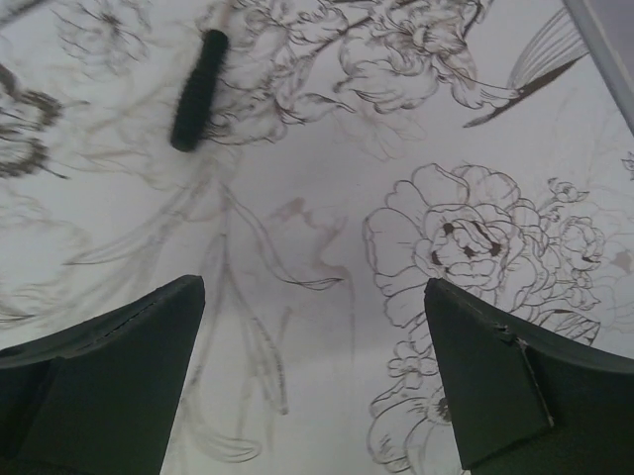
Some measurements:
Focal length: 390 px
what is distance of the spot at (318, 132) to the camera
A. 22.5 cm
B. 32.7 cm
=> A. 22.5 cm
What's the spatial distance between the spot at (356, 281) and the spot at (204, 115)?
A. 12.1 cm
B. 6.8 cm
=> A. 12.1 cm
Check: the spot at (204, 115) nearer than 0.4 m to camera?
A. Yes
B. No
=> A. Yes
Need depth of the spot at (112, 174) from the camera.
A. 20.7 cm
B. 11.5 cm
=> A. 20.7 cm
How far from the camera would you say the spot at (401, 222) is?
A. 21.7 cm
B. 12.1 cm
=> A. 21.7 cm
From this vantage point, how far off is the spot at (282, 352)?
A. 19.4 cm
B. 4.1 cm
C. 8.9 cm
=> A. 19.4 cm
